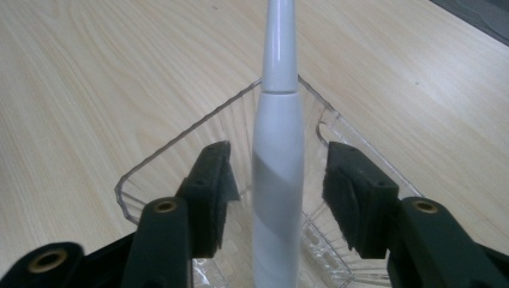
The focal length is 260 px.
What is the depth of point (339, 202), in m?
0.087
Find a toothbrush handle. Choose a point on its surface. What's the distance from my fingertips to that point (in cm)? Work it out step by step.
Where the fingertips would meet: at (274, 159), depth ≈ 11.2 cm
Toothbrush handle: at (276, 180), depth ≈ 9.1 cm
Forward = object depth - fingertip depth = 9.1 - 11.2 = -2.1 cm
Right of the fingertips ≈ -0.1 cm
Down from the fingertips ≈ 0.6 cm
Distance = √(forward² + right² + down²) = √((-2.1)² + (-0.1)² + 0.6²) = 2.2 cm
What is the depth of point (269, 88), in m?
0.087
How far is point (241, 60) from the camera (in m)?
0.269
